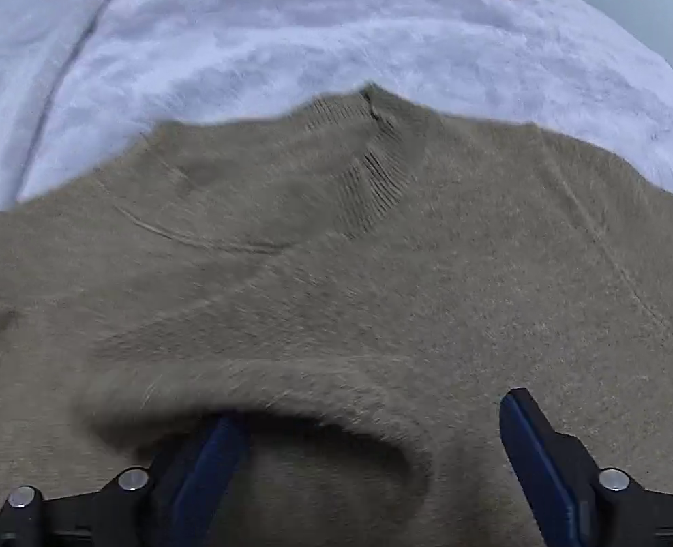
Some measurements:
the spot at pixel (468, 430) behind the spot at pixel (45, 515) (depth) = 4 inches.
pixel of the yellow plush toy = Can't see any yellow plush toy.
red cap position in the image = Not in frame.
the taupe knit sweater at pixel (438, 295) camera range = 8 inches.
